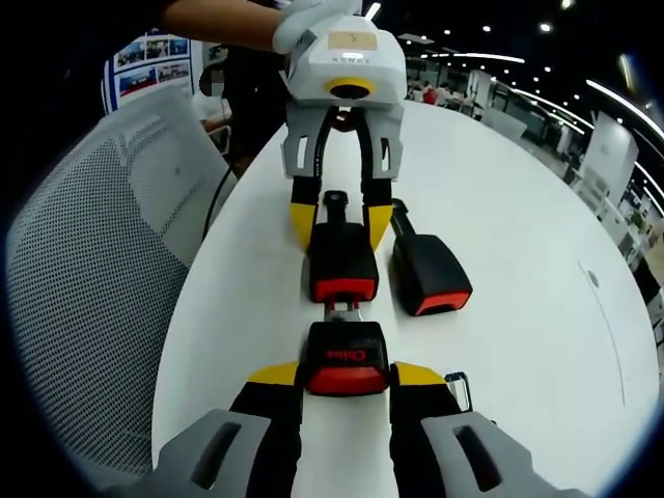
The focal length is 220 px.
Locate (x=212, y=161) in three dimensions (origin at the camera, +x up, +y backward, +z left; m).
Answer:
(0.143, -0.265, 0.188)

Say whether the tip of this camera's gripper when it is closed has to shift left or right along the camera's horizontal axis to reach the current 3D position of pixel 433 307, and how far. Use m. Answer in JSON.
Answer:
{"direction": "right", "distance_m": 0.070}

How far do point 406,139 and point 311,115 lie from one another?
0.426 m

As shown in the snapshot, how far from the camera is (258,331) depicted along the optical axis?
160mm

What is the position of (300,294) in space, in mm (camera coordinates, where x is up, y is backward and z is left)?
(-31, -185, 33)

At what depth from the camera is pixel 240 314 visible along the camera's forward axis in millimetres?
168

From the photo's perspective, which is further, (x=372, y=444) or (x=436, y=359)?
(x=436, y=359)

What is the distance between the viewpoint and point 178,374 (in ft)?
0.411

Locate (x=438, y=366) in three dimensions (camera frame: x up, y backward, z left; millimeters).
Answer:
(-84, -143, -76)

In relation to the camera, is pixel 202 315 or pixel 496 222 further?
pixel 496 222

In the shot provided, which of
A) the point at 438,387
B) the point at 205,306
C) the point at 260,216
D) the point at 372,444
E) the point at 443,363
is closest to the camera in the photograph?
the point at 438,387

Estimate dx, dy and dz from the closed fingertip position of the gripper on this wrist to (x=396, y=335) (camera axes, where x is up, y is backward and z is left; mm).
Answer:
(1, -36, -41)

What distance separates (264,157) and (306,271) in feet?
0.978

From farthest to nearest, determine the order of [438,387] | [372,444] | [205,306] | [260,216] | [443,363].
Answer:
[260,216], [205,306], [443,363], [372,444], [438,387]

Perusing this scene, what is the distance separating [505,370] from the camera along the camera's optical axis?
0.133 metres

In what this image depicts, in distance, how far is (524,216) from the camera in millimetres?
297

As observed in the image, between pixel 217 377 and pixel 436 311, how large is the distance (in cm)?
18.3

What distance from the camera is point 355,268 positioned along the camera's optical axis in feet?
0.544

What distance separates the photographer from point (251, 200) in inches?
10.91

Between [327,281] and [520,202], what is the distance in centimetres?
43.7

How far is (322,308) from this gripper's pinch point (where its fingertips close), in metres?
0.058

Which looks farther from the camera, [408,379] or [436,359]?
[436,359]

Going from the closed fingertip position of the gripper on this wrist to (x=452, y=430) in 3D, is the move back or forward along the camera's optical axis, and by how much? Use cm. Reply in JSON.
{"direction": "back", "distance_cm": 7.9}

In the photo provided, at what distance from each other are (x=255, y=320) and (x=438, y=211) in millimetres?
258

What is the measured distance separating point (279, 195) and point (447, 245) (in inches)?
8.81

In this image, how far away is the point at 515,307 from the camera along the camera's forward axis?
0.576 ft

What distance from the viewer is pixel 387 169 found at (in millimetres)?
177
